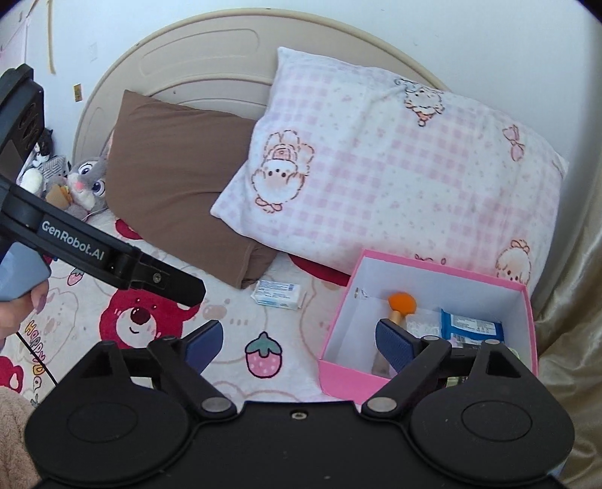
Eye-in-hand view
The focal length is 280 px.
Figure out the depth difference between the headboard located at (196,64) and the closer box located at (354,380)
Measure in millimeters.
255 mm.
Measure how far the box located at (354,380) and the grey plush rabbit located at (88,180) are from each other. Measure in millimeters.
931 mm.
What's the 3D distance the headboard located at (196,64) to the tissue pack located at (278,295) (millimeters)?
616 mm.
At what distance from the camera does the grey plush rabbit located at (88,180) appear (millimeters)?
696 mm.
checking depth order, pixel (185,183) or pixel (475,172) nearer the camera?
Pixel (475,172).
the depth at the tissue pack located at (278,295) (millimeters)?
488 mm.
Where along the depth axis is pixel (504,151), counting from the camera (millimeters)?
374 mm.
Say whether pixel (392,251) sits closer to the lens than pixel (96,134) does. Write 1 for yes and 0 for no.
1
